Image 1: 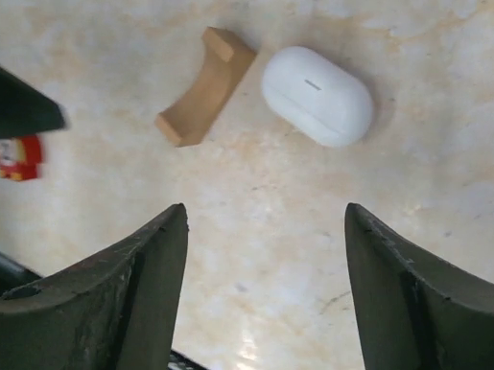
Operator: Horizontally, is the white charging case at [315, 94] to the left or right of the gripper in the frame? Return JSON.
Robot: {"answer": "right"}
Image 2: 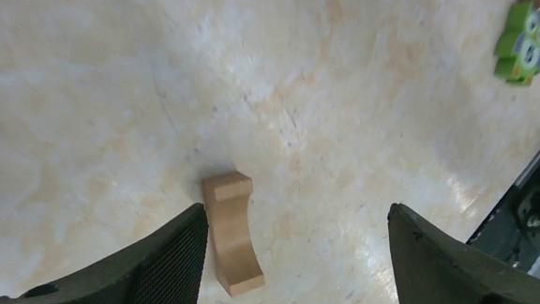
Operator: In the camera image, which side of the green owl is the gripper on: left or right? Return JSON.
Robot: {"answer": "left"}
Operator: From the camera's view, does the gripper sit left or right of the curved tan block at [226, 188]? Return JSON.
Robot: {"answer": "right"}
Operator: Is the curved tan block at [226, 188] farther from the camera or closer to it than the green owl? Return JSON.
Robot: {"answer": "closer"}
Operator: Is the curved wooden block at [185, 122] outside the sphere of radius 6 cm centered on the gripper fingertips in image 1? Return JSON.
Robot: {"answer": true}
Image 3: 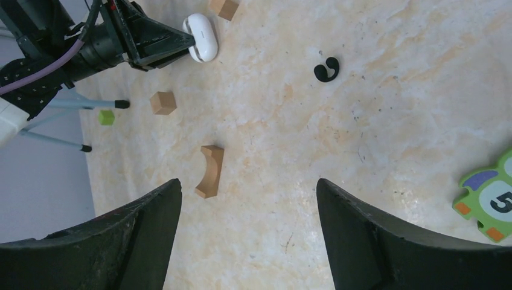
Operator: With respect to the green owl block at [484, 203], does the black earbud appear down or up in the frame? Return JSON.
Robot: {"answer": "up"}
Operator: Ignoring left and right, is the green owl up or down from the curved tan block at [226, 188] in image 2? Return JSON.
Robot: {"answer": "up"}
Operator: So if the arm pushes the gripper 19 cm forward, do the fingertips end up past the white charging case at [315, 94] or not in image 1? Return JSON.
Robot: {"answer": true}
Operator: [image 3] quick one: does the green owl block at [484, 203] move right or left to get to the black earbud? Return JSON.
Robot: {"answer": "left"}
